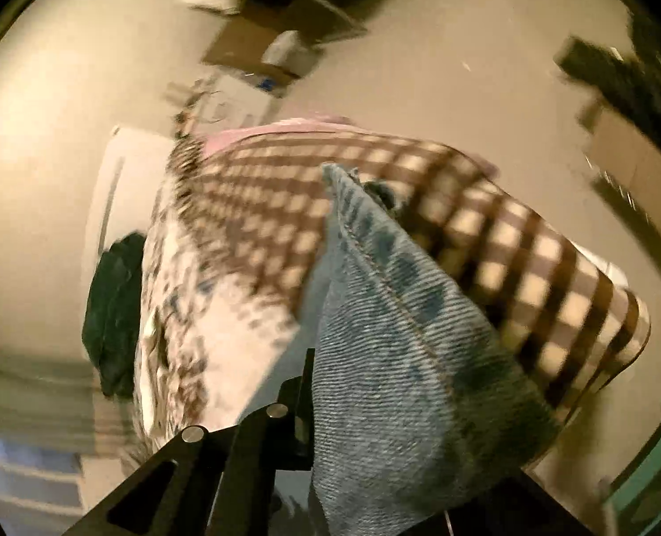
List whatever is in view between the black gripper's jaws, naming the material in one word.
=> Denim
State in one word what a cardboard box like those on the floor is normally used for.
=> Storage
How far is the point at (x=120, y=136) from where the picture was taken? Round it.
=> The depth is 45 inches.
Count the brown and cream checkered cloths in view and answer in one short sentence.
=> There is one brown and cream checkered cloth.
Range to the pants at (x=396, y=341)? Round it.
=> Estimated at 3 inches.
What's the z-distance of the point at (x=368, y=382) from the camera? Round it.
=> Roughly 3 inches.
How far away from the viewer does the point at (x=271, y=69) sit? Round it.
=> About 50 inches.
